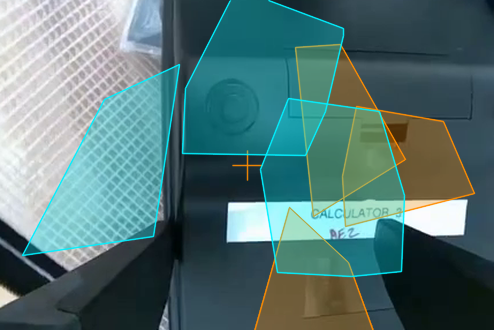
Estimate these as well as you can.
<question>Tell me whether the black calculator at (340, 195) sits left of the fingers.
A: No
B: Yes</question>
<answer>A</answer>
